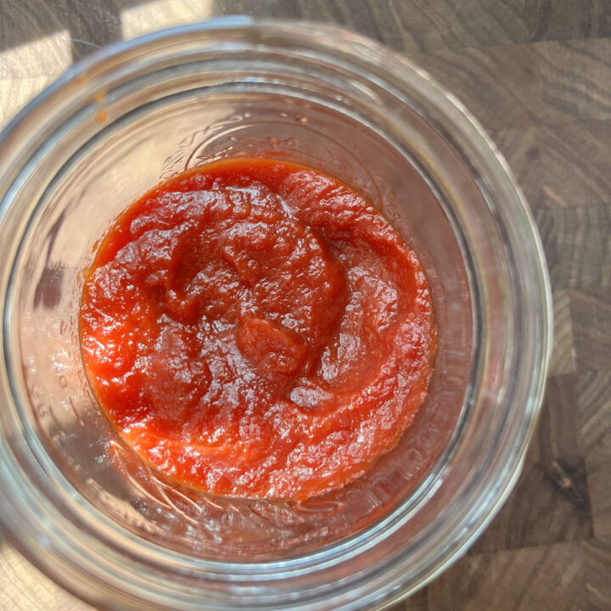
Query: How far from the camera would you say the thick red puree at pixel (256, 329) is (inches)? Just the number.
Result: 7.7
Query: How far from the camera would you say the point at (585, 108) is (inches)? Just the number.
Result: 8.4
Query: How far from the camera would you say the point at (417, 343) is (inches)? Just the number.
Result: 7.9
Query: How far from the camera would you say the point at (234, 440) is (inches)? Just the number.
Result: 7.8
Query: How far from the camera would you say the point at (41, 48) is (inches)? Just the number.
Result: 8.2
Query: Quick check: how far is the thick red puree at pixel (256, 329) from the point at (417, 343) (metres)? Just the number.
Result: 0.032
